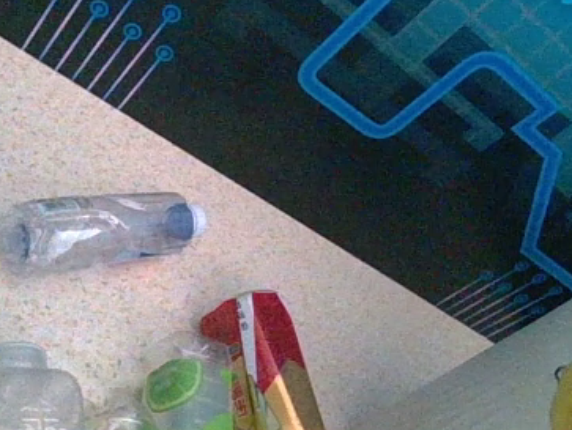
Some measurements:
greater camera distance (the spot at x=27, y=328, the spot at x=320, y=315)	The spot at x=320, y=315.
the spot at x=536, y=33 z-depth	22.6 inches.
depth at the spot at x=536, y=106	24.9 inches.
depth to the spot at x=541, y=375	16.5 inches.
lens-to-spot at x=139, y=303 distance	20.0 inches.
